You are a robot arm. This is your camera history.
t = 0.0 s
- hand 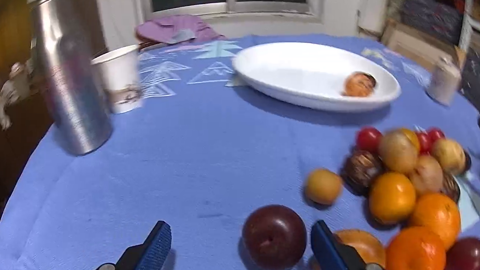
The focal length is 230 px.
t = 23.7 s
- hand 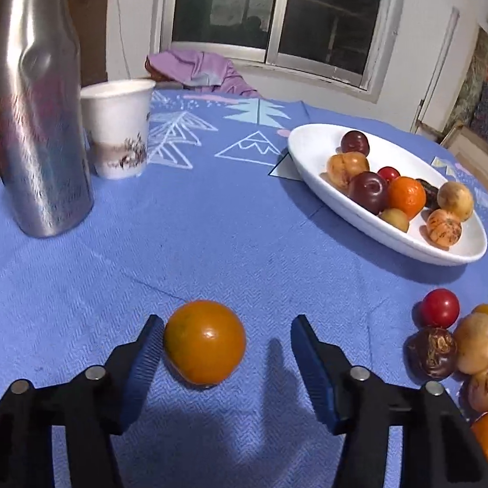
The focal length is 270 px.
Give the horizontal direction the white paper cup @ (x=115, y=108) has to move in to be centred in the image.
right
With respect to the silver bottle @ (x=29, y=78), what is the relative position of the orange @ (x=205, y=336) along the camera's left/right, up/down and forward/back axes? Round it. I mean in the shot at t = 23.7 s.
10 cm to the right, 13 cm down, 1 cm forward
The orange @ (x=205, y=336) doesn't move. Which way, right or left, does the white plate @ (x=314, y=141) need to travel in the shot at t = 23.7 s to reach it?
left
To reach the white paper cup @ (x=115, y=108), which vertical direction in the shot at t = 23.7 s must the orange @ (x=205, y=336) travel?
up
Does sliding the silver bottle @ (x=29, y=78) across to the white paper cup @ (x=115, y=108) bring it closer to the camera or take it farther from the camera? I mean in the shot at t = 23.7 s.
farther
